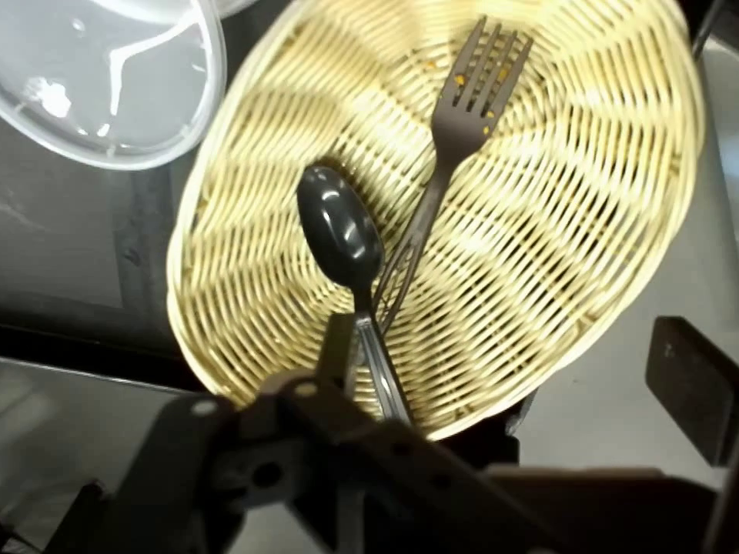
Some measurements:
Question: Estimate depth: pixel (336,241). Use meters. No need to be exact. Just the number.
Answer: 0.26

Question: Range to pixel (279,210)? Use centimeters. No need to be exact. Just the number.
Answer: 26

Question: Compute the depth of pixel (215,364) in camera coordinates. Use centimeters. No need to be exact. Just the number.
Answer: 27

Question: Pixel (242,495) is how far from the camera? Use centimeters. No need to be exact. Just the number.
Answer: 11

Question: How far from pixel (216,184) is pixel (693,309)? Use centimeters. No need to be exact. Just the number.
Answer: 127

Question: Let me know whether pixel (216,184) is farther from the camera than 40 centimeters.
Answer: no

